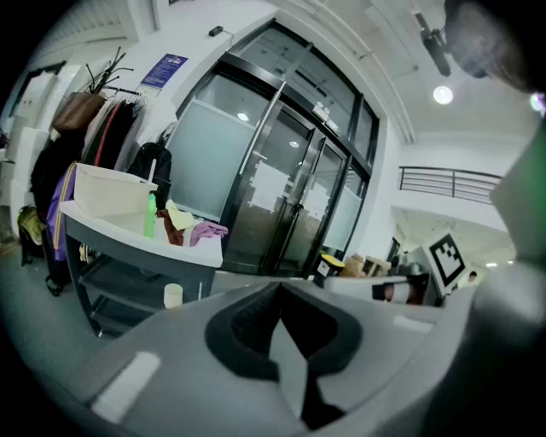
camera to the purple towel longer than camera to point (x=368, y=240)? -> no
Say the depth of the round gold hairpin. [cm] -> no round gold hairpin visible
